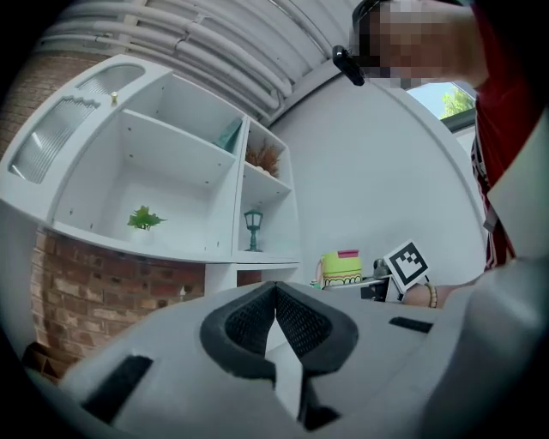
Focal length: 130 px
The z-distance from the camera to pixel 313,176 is 782 millimeters.
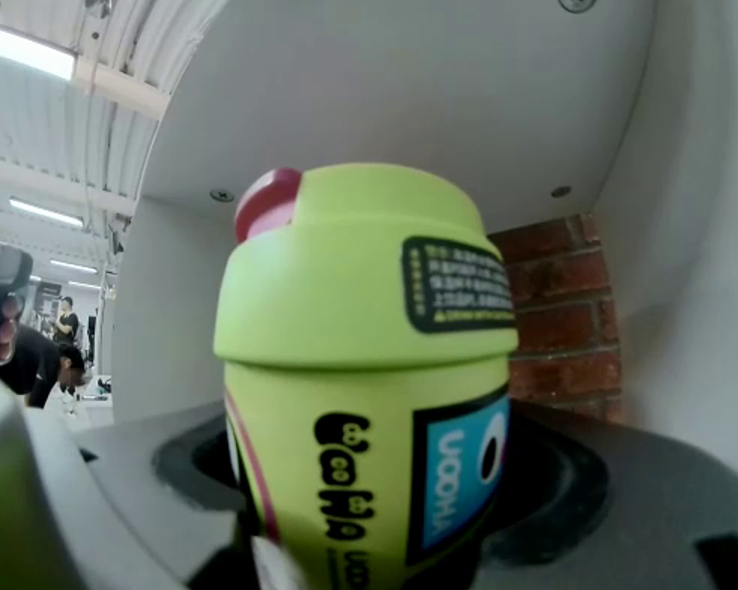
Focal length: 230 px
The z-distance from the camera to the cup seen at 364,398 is 53 millimeters.
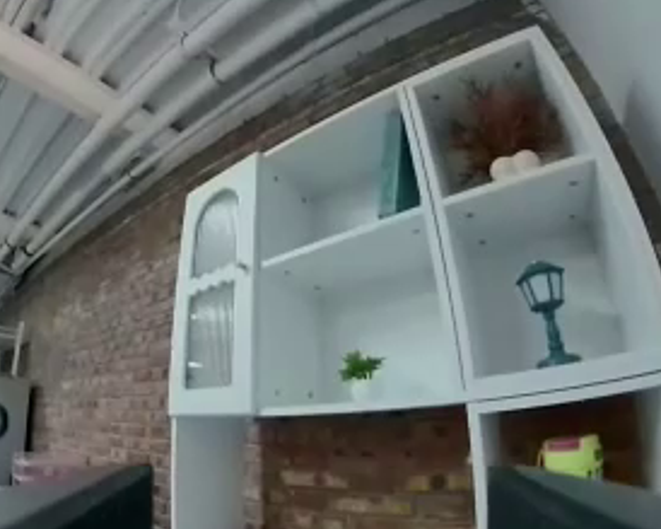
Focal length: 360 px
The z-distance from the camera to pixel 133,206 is 2033 millimeters.
